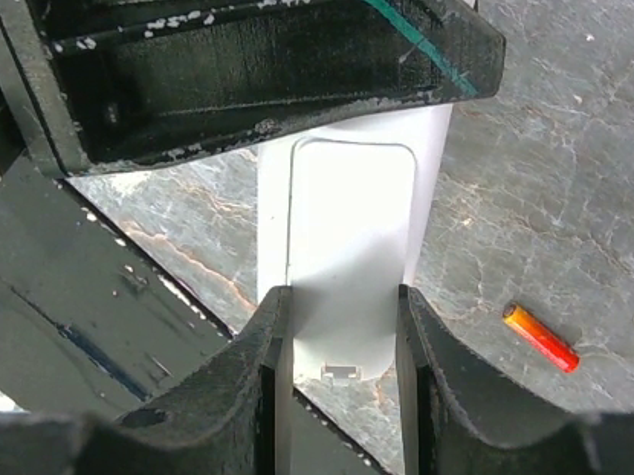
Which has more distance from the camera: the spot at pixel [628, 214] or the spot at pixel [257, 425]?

spot at pixel [628, 214]

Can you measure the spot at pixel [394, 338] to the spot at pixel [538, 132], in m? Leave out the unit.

0.154

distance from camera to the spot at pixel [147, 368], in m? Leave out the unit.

0.322

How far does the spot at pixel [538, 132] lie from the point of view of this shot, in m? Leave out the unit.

0.263

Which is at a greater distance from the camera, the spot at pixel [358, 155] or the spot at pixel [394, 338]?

spot at pixel [394, 338]

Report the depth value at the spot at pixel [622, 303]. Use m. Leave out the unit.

0.279

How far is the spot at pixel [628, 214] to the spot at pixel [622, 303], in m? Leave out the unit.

0.044

